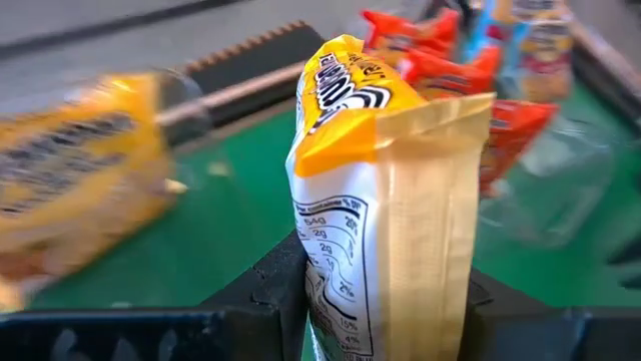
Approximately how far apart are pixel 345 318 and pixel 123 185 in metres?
0.219

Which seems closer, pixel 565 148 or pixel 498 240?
pixel 498 240

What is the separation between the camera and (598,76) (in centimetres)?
53.8

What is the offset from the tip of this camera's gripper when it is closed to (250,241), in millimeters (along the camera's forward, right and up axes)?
(187, -76, -34)

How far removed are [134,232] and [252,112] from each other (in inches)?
6.51

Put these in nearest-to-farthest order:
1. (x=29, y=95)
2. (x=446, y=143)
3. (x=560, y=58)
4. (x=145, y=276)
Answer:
(x=446, y=143) < (x=145, y=276) < (x=560, y=58) < (x=29, y=95)

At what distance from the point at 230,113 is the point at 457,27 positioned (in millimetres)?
258

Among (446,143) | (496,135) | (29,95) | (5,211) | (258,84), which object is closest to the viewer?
(446,143)

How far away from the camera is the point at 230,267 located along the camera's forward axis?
0.928 feet

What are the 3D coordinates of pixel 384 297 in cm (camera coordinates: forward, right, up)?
(6.1, 1.2, -2.2)

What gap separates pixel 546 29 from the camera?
41.2 centimetres

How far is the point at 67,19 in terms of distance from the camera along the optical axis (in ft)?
4.233

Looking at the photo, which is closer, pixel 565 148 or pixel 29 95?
pixel 565 148

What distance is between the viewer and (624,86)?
53.3cm

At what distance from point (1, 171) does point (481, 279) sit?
0.779ft

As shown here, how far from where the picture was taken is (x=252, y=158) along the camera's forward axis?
1.090 feet

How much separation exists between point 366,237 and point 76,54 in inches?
62.68

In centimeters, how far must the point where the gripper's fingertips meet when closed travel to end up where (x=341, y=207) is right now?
4.9

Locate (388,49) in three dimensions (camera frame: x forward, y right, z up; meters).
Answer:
(0.302, 0.060, 0.125)

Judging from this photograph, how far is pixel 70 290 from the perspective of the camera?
24.8cm

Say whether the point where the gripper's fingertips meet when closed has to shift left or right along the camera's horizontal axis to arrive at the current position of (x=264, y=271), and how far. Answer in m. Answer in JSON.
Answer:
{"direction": "left", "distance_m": 0.023}

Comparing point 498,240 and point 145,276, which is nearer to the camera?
point 145,276

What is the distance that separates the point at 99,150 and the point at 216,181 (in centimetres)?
11.6

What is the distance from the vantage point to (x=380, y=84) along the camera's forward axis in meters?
0.076

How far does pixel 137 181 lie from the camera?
0.774 ft

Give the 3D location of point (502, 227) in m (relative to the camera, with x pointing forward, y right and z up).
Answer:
(0.370, 0.205, -0.050)

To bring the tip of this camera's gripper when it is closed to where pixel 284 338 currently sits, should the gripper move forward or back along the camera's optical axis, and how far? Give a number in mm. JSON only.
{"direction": "back", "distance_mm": 44}
